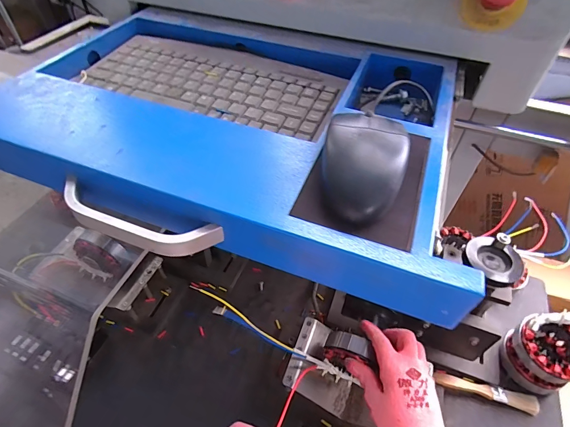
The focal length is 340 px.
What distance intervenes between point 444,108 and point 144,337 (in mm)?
516

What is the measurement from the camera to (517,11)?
1.147 feet

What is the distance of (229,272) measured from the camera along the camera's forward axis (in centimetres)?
60.9

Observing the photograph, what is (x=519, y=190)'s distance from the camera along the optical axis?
3.932 ft

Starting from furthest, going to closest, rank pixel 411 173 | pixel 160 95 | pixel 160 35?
pixel 160 35
pixel 160 95
pixel 411 173

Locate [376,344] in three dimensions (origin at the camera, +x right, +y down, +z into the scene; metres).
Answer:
(0.105, 0.151, 0.396)

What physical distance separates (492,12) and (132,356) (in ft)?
2.073

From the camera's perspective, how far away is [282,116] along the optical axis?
1.125 feet

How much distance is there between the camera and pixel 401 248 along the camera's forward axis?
8.54 inches

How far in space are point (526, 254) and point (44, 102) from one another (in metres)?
0.737

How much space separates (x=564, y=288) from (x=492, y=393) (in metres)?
0.711

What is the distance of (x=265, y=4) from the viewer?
415 mm

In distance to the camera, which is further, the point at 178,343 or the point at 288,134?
the point at 178,343

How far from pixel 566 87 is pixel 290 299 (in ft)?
3.261

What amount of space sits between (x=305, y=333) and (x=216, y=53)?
39.0cm

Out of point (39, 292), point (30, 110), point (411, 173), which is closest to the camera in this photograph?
point (411, 173)

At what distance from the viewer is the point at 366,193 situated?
22.7 cm

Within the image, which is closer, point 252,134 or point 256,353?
point 252,134

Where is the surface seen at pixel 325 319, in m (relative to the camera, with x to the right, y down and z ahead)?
(0.066, 0.172, 0.556)

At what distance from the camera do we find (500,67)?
377mm

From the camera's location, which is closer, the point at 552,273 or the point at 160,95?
the point at 160,95

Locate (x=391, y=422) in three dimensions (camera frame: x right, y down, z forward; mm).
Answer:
(106, 208, 344)

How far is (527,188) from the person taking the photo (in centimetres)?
118.3
